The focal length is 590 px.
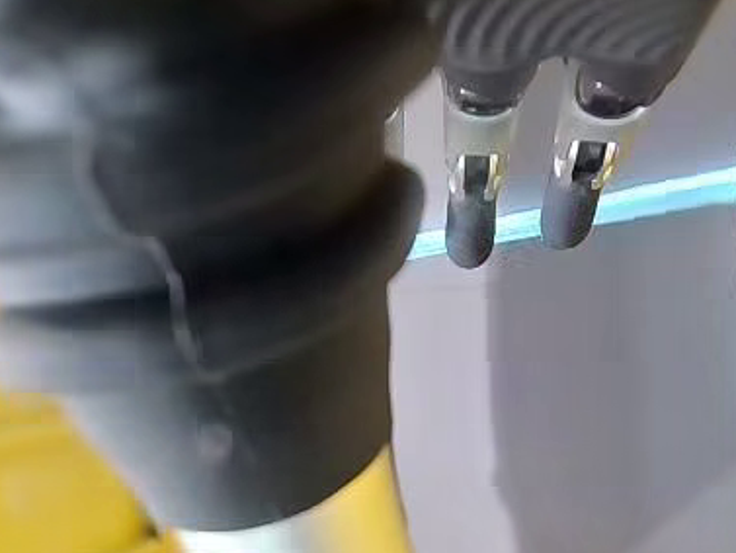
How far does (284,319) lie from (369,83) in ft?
0.079

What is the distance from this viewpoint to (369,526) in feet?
0.295

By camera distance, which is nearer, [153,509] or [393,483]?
[153,509]

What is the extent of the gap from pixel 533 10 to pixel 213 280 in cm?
4.8

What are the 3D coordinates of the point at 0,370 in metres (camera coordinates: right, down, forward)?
(-0.033, 0.009, 0.057)

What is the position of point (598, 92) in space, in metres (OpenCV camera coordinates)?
(0.048, -0.038, 0.126)

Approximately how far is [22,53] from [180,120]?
11 millimetres

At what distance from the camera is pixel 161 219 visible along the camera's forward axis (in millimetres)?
56

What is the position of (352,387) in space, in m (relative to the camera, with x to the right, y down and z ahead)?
(-0.002, 0.014, 0.072)

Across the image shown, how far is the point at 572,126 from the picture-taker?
0.149m

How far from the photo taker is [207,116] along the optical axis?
0.172ft

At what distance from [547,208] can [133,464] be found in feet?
0.470

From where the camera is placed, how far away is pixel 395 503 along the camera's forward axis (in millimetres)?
95

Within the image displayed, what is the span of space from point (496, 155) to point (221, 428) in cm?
12.5

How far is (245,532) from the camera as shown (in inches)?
3.18

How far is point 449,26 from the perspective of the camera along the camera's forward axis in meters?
0.069

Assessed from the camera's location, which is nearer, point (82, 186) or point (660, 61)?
point (82, 186)

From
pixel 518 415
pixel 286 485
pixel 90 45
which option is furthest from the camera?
pixel 518 415

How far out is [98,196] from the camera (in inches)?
2.12

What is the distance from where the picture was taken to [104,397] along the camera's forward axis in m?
0.058

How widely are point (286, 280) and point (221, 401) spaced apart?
0.015 m

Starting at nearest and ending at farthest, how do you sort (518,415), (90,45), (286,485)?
(90,45)
(286,485)
(518,415)
